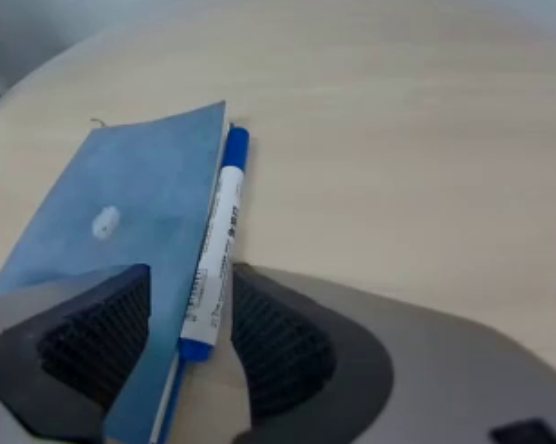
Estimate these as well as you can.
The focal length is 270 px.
Check which of the point at 183,273 and the point at 185,67 is farther from the camera.
point at 185,67
Depth comparison between the point at 53,94 and the point at 13,233: which is farther?
point at 53,94
Estimate how far the point at 183,273 lies from the point at 185,67 in the physical scene. [inches] Number only.
11
Estimate depth: the point at 138,181. [inches] Number only.
7
distance camera the point at 208,186
[inches] Number only.
7
Distance of the point at 253,161 from the lens in inches? Number only.
8
